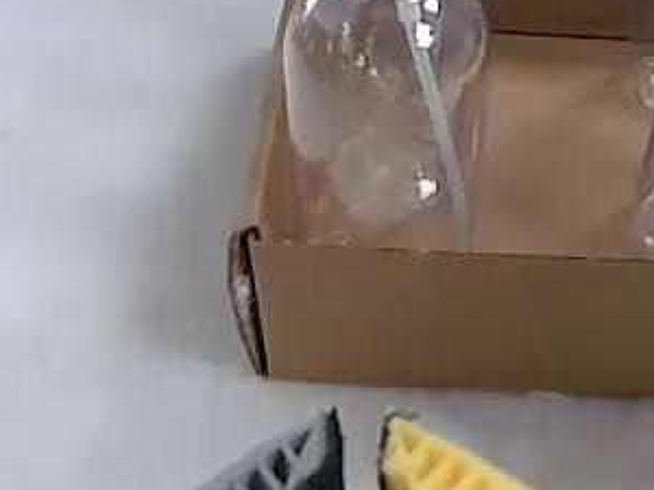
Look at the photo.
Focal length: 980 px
Question: is point column 112, row 351 closer than 0.19 m to the camera
1: Yes
2: No
Answer: 2

Question: Distance between point column 284, row 467 and point column 203, row 164 please
1: 0.43 m
2: 0.24 m
3: 0.78 m
Answer: 2

Question: Does point column 495, row 408 sit beyond the 0.5 m mark from the camera?
1: No
2: Yes
Answer: 1

Question: Am I right that point column 86, row 414 is closer to the camera than point column 64, row 242, or not?
1: Yes
2: No
Answer: 1

Question: does point column 454, row 268 sit closer to the lens than point column 284, row 467 does
1: Yes
2: No
Answer: 2

Question: Tell me the distance between the camera and point column 203, row 164.
1: 0.18 m
2: 0.35 m
Answer: 2

Question: How far does point column 112, row 351 sit from point column 64, row 242?
1: 0.05 m
2: 0.03 m
3: 0.15 m
4: 0.09 m
Answer: 1

